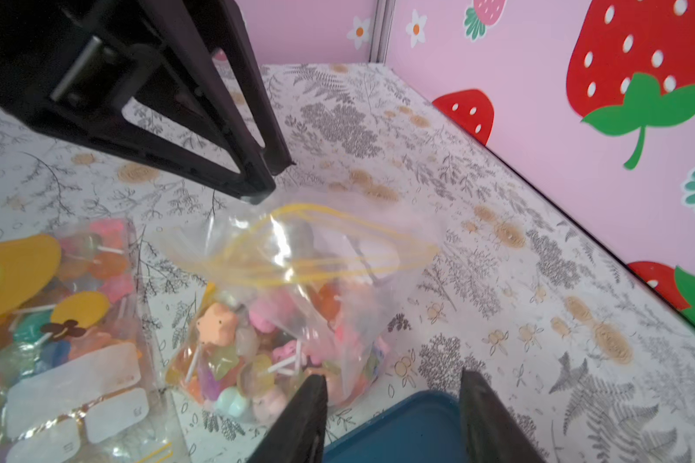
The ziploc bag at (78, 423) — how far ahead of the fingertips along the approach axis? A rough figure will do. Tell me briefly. Roughly 4 cm ahead of the tips.
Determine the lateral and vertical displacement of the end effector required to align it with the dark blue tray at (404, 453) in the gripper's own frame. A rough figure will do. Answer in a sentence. Move the gripper 1 cm to the right and 13 cm down.
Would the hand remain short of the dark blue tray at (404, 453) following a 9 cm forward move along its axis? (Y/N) N.
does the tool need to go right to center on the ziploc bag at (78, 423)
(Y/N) N.
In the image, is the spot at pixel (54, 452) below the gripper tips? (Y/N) Y.
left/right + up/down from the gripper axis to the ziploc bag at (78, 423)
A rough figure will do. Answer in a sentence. In the tool frame, pointing the fingers straight at the ziploc bag at (78, 423) calls for a shift of 18 cm to the left and 8 cm down.
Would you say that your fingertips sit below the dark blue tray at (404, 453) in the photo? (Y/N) N.
